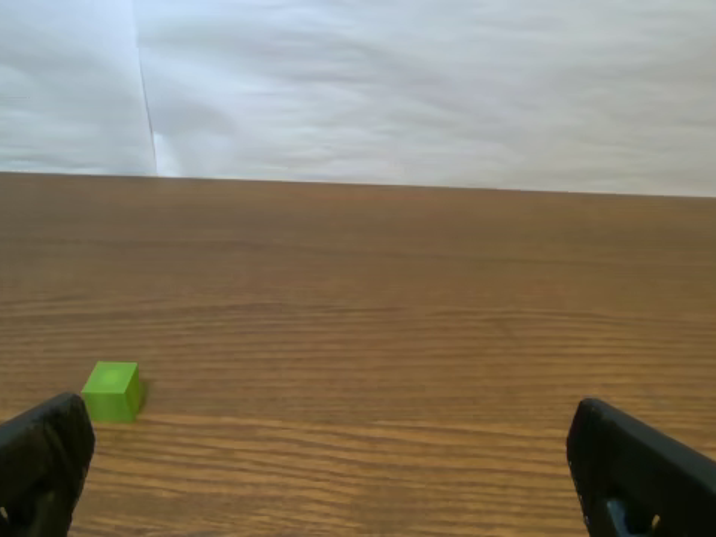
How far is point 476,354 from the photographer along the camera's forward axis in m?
0.37

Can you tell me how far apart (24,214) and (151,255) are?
183 mm

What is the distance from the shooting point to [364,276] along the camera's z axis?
45.5 centimetres

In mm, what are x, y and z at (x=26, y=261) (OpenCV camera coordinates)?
(-312, -6, 438)

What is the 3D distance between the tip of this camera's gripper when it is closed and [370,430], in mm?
218

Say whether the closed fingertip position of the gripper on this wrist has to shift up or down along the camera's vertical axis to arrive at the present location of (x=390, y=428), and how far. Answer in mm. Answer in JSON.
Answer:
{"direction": "down", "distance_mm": 69}

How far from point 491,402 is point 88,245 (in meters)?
0.40

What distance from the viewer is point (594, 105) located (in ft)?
1.93

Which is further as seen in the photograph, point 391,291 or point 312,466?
point 391,291

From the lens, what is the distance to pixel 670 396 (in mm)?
350

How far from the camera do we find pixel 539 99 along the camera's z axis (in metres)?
0.58

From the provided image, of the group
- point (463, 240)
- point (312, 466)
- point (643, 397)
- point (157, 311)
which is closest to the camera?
point (312, 466)

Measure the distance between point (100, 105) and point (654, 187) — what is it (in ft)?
2.29

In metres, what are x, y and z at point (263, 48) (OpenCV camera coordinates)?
(-0.107, -0.247, 0.543)

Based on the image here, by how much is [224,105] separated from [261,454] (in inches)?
17.09

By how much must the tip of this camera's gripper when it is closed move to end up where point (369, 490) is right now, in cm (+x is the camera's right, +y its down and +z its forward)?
(1.2, 9.2, 17.2)

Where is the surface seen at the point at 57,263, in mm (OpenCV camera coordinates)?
(-284, -5, 442)

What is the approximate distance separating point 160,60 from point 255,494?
19.30 inches

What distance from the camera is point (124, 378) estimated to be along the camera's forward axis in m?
0.30

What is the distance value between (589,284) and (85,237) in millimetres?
495

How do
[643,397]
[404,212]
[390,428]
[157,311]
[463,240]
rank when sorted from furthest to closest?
[404,212] → [463,240] → [157,311] → [643,397] → [390,428]

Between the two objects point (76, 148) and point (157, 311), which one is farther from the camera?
point (76, 148)

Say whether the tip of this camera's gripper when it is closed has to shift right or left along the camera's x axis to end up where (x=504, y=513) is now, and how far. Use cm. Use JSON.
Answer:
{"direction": "right", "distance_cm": 8.5}

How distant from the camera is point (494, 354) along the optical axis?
37.6cm

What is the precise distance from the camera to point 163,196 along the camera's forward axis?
1.886 feet

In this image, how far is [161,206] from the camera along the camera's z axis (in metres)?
0.55

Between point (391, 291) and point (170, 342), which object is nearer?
point (170, 342)
